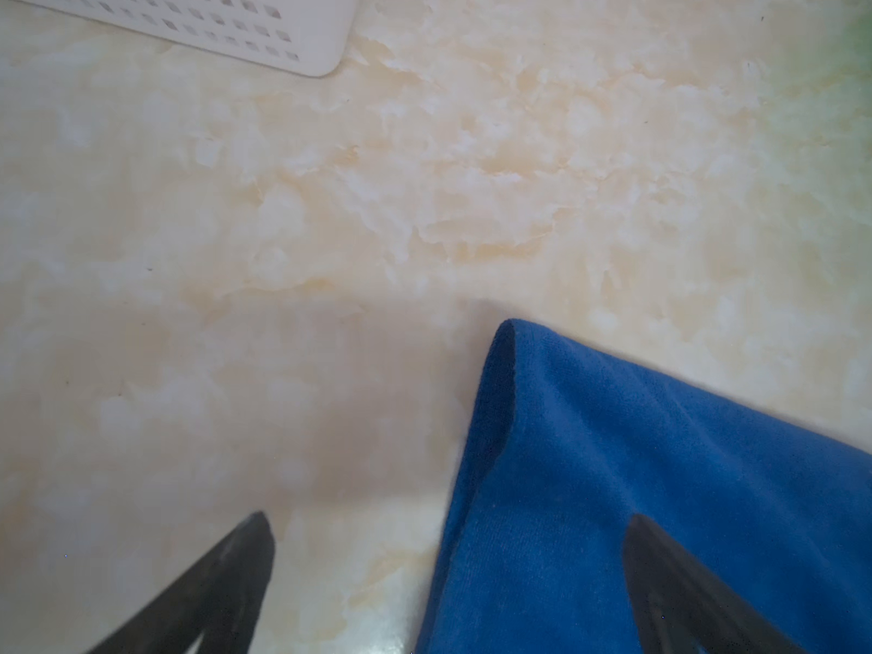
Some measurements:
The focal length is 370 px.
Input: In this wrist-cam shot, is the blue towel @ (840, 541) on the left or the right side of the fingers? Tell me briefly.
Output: Right for the blue towel.
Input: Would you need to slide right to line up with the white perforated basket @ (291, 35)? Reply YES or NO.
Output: NO
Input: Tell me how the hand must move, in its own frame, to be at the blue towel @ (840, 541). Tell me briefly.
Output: It's 20.3 centimetres right, 8.7 centimetres down and 5.6 centimetres forward.
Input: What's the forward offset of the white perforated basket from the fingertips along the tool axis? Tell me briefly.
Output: Something like 19.2 centimetres.
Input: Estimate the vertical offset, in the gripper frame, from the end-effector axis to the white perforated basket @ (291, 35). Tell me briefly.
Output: Shift 13.2 centimetres up.
